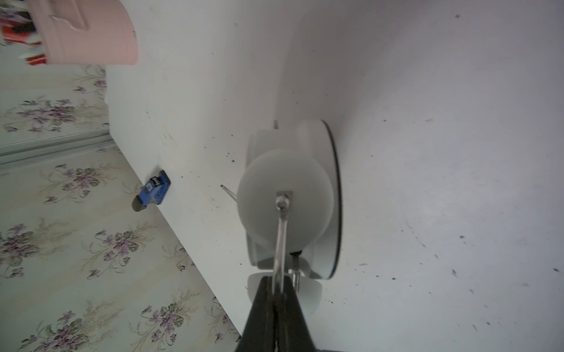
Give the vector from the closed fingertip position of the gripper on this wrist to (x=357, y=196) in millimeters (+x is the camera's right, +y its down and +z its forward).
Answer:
(79, -28, 102)

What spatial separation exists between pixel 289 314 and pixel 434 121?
0.15m

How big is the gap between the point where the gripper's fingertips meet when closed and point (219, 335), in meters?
0.64

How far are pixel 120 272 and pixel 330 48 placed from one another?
0.68 m

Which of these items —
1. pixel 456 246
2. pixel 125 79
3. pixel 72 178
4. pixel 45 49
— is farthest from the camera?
pixel 72 178

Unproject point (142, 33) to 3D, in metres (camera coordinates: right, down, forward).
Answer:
(-0.223, -0.215, 0.321)

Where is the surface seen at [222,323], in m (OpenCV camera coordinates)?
(-0.167, 0.418, 0.588)

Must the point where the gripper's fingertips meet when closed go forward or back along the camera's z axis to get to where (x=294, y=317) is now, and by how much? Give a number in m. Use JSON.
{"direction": "back", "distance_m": 0.028}

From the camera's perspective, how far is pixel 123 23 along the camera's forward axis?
12.47 inches

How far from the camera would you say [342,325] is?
0.916 ft

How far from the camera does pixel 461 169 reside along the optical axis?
14.2 centimetres

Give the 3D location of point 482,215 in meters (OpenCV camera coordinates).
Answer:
(0.149, 0.029, 0.144)

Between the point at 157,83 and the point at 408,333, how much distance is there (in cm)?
49.2

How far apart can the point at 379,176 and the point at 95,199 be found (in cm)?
73.1

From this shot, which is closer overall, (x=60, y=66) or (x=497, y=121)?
(x=497, y=121)

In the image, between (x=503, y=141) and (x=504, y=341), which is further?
(x=504, y=341)

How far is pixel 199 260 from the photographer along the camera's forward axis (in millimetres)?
537

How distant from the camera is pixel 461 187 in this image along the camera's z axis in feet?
0.48

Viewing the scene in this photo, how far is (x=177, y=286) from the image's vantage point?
572 millimetres

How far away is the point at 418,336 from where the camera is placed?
0.21 m

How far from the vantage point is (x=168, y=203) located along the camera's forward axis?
527 millimetres

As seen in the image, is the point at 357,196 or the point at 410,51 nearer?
the point at 410,51

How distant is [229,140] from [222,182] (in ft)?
0.26

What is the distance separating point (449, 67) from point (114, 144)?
2.766 feet

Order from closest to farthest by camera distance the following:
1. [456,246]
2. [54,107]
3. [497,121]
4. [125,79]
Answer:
[497,121]
[456,246]
[125,79]
[54,107]

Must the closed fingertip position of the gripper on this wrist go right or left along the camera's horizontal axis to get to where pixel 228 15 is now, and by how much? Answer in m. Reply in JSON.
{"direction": "left", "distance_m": 0.054}

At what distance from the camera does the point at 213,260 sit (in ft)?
1.56
